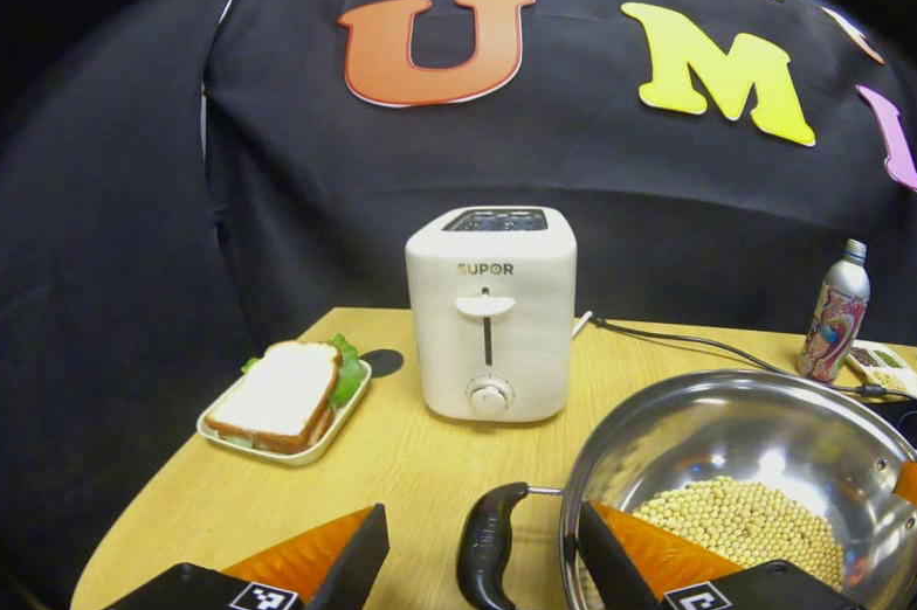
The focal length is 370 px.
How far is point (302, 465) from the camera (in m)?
0.232
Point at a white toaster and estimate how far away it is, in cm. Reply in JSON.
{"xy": [493, 310], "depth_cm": 21.6}
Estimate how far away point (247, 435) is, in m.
0.222
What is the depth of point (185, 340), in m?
0.409
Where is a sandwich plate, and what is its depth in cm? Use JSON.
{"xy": [278, 403], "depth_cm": 24.1}
